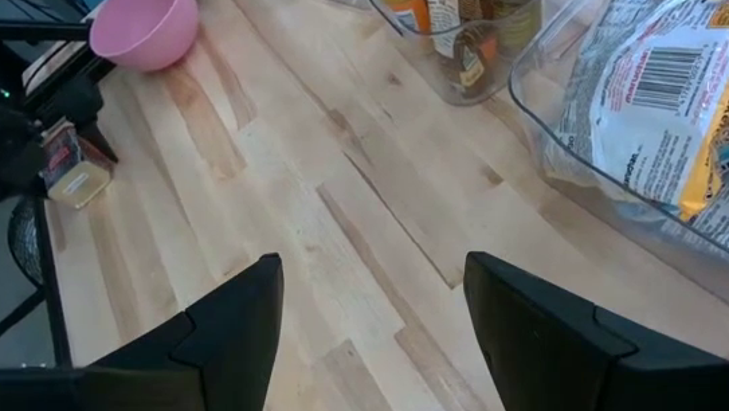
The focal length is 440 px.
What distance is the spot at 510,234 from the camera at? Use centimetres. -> Approximately 33.7 centimetres.
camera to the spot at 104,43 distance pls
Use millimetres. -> It's 546 millimetres away.
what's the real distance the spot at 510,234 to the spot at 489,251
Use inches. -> approx 0.8 inches
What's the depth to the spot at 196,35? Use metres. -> I'd estimate 0.583 metres.
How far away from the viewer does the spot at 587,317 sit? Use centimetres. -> 7.6 centimetres, roughly.
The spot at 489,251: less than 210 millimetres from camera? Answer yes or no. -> No.
